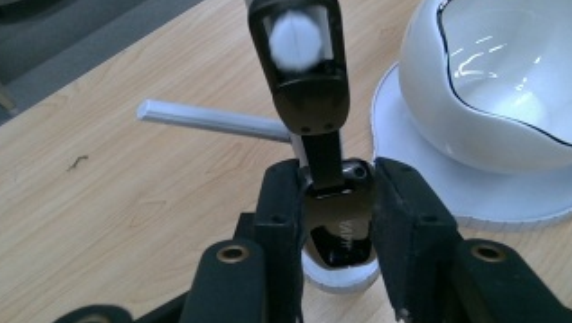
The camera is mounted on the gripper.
### Given 20 cm, is the glossy dark key fob near x=313, y=107 nearer the camera than that?
Yes.

### How long would a straight line from the thin white peg near x=210, y=119 to the glossy dark key fob near x=313, y=107 be?
5.8 cm.

### Which has the larger distance to the camera, the thin white peg near x=210, y=119 or the point at x=509, y=105?
The point at x=509, y=105.

### which one is more distant the point at x=22, y=280 or the point at x=130, y=56
The point at x=130, y=56.

